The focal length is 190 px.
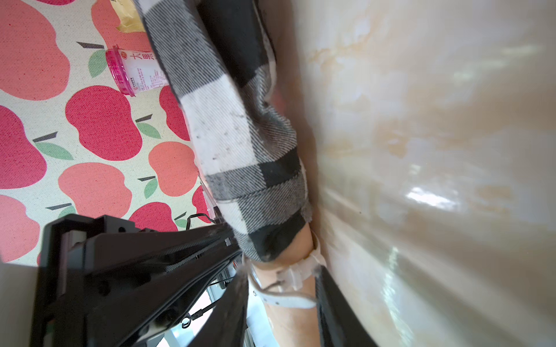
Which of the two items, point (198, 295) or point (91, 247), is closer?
point (91, 247)

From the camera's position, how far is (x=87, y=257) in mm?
104

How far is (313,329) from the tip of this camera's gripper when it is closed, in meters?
0.04

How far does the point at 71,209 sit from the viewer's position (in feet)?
1.78

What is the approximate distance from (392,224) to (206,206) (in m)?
0.77

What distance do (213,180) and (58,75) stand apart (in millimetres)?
653

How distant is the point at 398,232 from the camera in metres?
0.08

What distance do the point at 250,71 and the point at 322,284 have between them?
0.282 ft

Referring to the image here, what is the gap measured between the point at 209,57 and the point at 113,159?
660mm

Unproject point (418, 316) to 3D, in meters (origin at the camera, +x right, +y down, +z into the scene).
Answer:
(0.060, 0.058, 0.082)

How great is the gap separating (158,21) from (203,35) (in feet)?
0.07

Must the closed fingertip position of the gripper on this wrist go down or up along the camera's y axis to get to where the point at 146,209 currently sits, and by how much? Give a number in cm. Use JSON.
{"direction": "down", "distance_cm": 7.0}

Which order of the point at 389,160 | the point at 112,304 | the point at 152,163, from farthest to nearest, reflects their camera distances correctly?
1. the point at 152,163
2. the point at 112,304
3. the point at 389,160

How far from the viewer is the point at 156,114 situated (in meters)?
0.59

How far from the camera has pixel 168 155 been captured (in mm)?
638

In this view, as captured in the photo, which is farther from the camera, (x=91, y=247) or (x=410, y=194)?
(x=91, y=247)

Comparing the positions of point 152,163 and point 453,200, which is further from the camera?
point 152,163

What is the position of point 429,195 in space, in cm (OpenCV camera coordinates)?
(5.1, 0.8, 6.5)

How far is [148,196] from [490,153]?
76.7 centimetres

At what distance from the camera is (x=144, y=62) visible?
412 mm

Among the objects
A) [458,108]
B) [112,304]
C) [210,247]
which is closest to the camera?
[458,108]

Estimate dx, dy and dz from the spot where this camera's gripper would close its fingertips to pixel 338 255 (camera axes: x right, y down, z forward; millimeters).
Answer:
(36, -4, 21)

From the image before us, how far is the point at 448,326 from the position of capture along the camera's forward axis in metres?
0.07

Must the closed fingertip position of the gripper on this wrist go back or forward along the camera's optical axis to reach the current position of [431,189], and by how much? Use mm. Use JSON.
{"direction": "back", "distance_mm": 31}

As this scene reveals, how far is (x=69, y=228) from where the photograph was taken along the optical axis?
11.9 cm

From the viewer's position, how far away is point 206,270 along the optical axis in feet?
0.38

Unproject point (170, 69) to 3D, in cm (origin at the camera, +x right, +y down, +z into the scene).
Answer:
(-4.5, -4.0, 8.3)
